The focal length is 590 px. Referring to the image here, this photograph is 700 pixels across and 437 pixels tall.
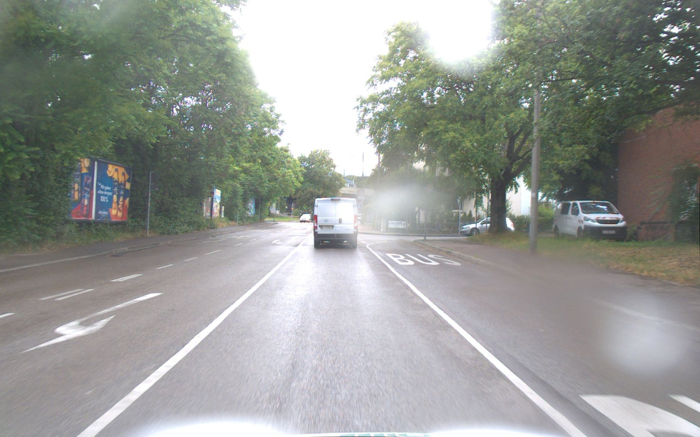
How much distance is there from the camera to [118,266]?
16812 mm

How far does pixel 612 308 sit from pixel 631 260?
6957mm

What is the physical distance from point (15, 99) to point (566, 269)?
1608 centimetres

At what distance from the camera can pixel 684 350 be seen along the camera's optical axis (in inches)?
278

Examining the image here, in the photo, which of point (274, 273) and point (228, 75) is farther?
point (228, 75)

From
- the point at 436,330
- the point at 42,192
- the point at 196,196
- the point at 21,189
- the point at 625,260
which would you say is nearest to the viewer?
the point at 436,330

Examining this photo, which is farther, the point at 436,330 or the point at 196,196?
the point at 196,196

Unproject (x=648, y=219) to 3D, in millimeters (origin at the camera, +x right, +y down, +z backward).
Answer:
(13753, 216, -27649)

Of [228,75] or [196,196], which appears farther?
[196,196]

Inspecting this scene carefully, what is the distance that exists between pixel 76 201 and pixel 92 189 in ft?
15.2

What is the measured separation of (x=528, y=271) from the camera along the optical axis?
15.7 m

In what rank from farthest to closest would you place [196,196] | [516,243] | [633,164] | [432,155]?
[196,196] → [432,155] → [633,164] → [516,243]

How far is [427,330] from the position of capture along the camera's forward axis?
26.3 feet

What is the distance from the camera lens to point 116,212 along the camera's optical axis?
28.6 m

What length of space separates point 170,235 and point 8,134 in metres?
16.9

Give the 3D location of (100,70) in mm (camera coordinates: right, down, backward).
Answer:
(-7916, -4277, -18216)

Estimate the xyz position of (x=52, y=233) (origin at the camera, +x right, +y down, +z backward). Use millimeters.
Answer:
(-10118, 596, -19640)

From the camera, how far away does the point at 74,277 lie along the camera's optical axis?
13.9 meters

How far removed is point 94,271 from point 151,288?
4104 mm

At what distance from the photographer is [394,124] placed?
3407 centimetres

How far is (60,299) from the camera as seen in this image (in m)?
10.3

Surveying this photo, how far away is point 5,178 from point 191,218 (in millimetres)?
22143

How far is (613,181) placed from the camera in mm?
31480
